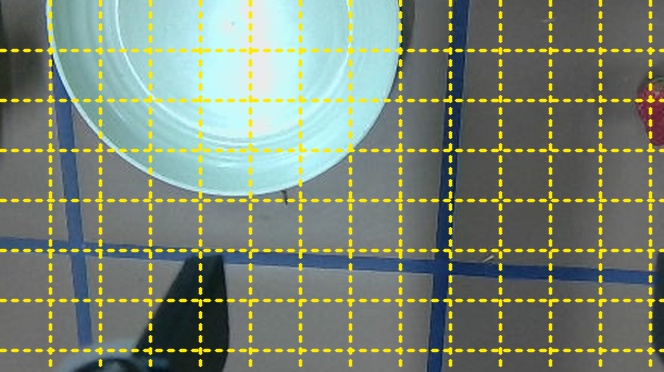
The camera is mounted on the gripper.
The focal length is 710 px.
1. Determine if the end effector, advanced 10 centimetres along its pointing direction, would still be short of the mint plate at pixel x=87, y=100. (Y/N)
Y
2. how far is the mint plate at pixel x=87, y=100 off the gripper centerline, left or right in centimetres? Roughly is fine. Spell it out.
nineteen centimetres to the left
